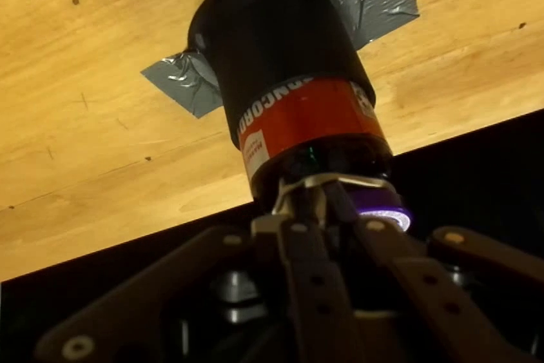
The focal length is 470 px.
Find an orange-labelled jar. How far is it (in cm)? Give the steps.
Position in the image: (314, 108)
Edges: (242, 153), (376, 119)
Apparent span = sqrt((376 - 242)^2 + (153 - 119)^2) = 138 px
Physical span: about 6.6 cm
Depth = focal length * physical span / apparent span = 470 * 6.6 / 138 = 22.5 cm
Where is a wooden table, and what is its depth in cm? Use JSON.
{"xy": [4, 68], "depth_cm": 27.5}
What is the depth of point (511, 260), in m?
0.11
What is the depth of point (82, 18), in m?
0.26
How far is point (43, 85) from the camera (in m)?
0.29
